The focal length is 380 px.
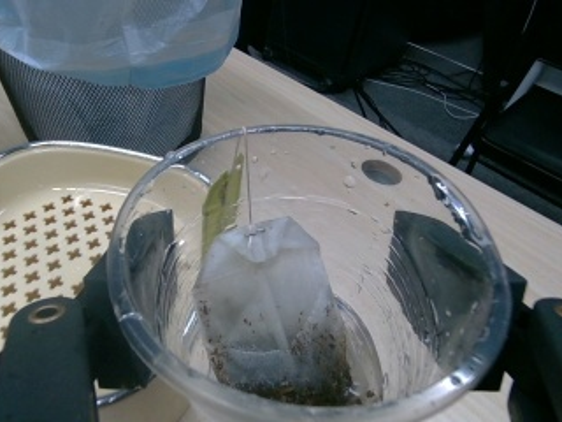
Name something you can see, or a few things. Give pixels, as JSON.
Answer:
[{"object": "wet tea bag", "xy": [273, 317]}, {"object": "clear plastic cup", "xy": [308, 271]}]

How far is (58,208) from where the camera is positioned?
21.3cm

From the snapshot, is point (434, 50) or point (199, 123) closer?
point (199, 123)

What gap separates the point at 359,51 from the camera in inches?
70.47

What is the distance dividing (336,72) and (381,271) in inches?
72.99

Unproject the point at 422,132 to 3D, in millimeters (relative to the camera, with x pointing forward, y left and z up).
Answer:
(1826, -649, 362)

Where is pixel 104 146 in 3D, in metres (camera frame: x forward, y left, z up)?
(0.218, 0.105, 0.038)

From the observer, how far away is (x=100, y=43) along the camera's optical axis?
246 mm

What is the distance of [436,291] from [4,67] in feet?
1.202

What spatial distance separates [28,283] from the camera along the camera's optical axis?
0.177 meters

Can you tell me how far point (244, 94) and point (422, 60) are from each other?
211.9cm

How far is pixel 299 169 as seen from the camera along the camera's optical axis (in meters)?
0.124

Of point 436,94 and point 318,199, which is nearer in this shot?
point 318,199

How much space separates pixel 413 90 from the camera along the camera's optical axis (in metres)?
2.120

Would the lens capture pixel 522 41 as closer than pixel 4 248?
No

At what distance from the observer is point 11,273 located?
182mm

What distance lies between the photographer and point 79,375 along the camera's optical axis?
0.164ft
